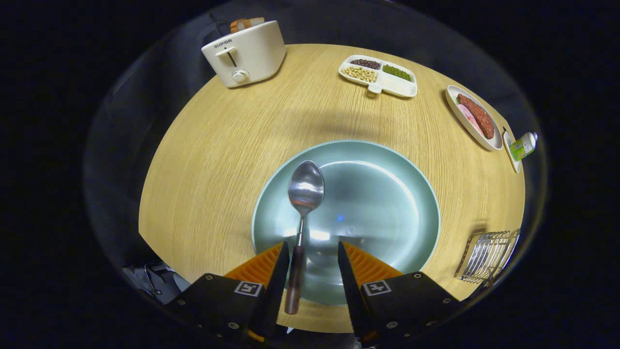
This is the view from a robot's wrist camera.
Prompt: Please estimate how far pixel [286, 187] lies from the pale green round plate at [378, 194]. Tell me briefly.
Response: 10.6 cm or so.

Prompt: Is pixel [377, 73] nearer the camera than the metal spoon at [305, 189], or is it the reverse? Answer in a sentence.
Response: It looks like the metal spoon at [305, 189] is nearer.

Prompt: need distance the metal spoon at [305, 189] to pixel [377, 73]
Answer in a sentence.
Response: That's roughly 30.3 cm.

